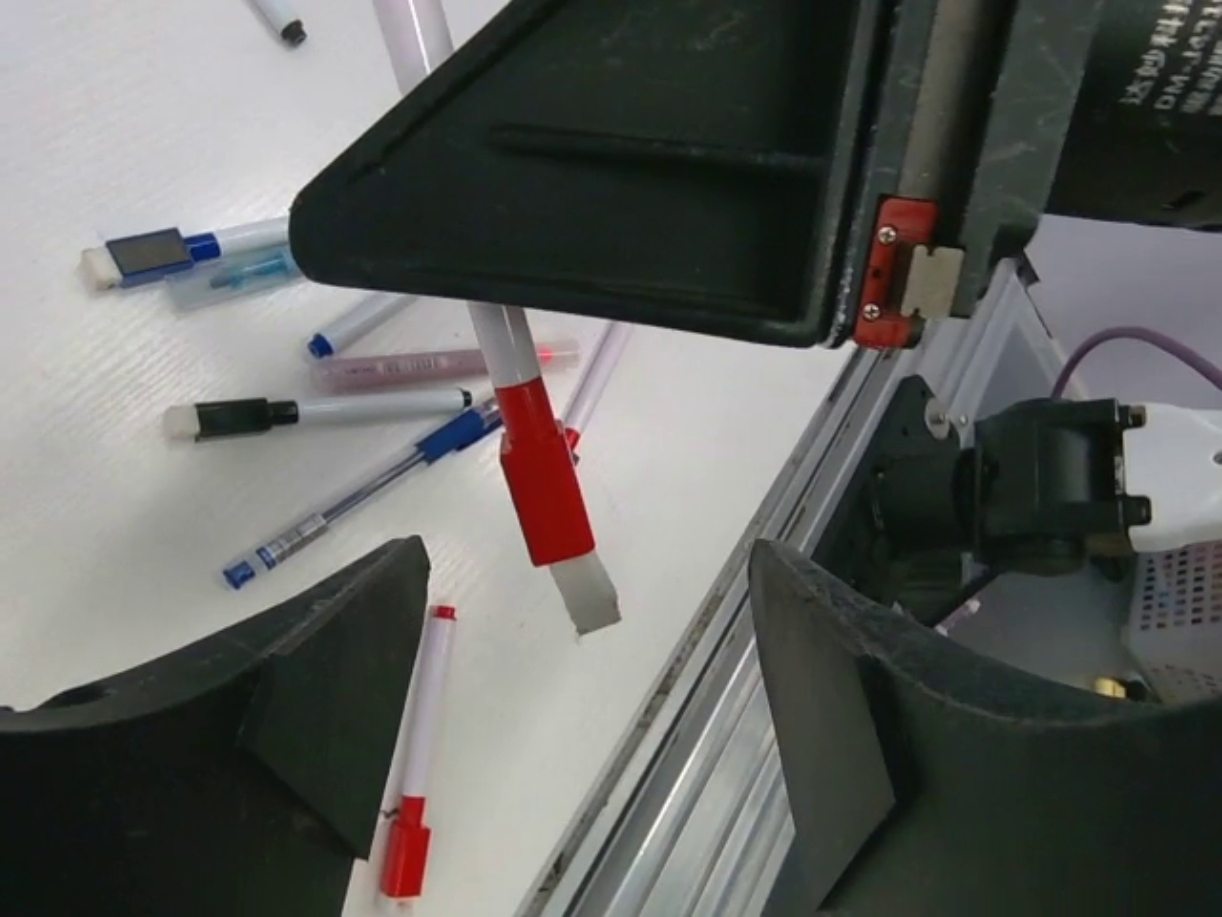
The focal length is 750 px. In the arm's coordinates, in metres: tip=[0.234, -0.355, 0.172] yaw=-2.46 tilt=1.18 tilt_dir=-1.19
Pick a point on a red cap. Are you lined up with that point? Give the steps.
Red cap: pixel (537, 459)
Going straight down, the gripper lands at: (349, 583)
Gap right in the picture ≈ -0.020 m (measured in the arm's xy plane; from this camera angle, the point appears right of the landing spot)
Gap up in the picture ≈ 0.014 m
Picture right, in the arm's axes = (cos(yaw), sin(yaw)) = (cos(-2.46), sin(-2.46)) = (-0.777, -0.630)
Picture up, in the arm's axes = (-sin(yaw), cos(yaw)) = (0.630, -0.777)
Move = gap right × picture right + gap up × picture up = -0.020 × (-0.777, -0.630) + 0.014 × (0.630, -0.777) = (0.024, 0.002) m
Target = tip + move = (0.234, -0.355) + (0.024, 0.002) = (0.258, -0.353) m
Distance to move = √(0.024² + 0.002²) = 0.024 m
Lined up (within 0.02 m)? 0.024 ≥ 0.02, so no
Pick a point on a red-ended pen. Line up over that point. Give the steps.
Red-ended pen: pixel (405, 864)
Going straight down, the gripper lands at: (349, 583)
Gap right in the picture ≈ 0.023 m
Gap up in the picture ≈ -0.100 m
Picture right, in the arm's axes = (cos(yaw), sin(yaw)) = (cos(-2.46), sin(-2.46)) = (-0.777, -0.630)
Picture up, in the arm's axes = (-sin(yaw), cos(yaw)) = (0.630, -0.777)
Move = gap right × picture right + gap up × picture up = 0.023 × (-0.777, -0.630) + (-0.100) × (0.630, -0.777) = (-0.081, 0.063) m
Target = tip + move = (0.234, -0.355) + (-0.081, 0.063) = (0.153, -0.292) m
Distance to move = √((-0.081)² + 0.063²) = 0.103 m
Already lined up (within 0.02 m)? 0.103 ≥ 0.02, so no
